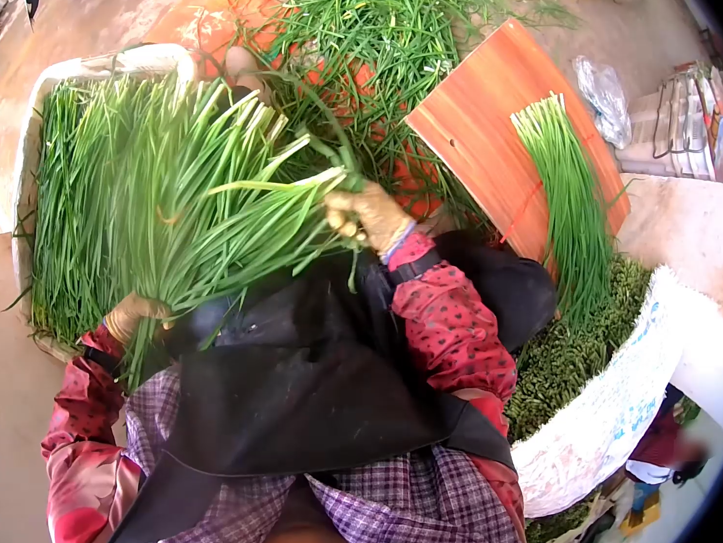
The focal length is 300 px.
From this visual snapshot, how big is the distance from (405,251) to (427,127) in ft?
0.757

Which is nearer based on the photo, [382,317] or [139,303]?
[139,303]

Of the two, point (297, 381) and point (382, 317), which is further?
point (382, 317)

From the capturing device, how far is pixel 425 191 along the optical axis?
74.8cm

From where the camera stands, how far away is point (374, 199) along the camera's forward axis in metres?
0.353

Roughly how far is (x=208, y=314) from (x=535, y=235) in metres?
0.597

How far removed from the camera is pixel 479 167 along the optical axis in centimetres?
47.0

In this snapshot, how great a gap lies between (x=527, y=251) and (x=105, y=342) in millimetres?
732

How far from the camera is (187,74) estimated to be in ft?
1.029

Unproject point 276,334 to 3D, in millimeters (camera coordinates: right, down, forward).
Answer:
(-107, 82, 370)

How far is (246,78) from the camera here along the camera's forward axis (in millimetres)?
557

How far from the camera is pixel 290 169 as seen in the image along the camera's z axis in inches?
26.75

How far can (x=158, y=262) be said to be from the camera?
32.4 cm

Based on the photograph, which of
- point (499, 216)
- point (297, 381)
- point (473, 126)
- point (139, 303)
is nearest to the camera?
point (297, 381)

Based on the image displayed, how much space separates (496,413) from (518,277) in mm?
211

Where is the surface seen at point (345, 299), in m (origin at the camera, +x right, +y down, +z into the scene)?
(-0.025, 0.045, 0.476)

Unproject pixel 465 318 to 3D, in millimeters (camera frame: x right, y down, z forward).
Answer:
(130, 58, 352)

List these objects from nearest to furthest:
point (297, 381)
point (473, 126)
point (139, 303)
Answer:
point (297, 381) → point (139, 303) → point (473, 126)

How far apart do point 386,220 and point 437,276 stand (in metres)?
0.092

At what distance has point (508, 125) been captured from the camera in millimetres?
451

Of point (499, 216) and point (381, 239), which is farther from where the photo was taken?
point (499, 216)

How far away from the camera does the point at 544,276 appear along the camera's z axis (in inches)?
15.25

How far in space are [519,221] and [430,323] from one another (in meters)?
0.311
